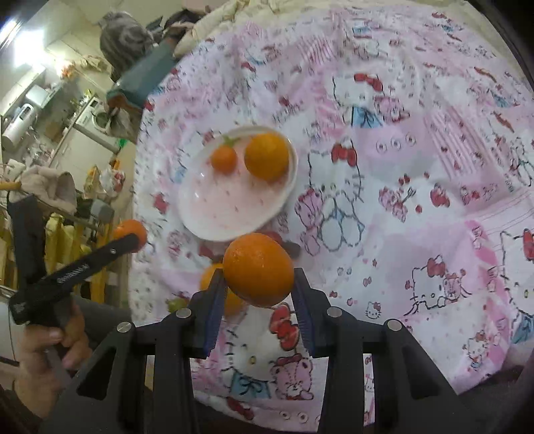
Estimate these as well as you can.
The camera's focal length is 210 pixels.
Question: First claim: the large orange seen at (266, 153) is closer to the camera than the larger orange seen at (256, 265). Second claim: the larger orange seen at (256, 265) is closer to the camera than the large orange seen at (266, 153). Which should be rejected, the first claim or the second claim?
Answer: the first claim

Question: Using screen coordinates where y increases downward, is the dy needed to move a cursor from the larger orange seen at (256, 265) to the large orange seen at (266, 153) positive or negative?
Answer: negative

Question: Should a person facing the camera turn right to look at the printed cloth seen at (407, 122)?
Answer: no

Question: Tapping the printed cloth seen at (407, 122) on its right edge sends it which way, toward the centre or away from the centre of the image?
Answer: toward the centre

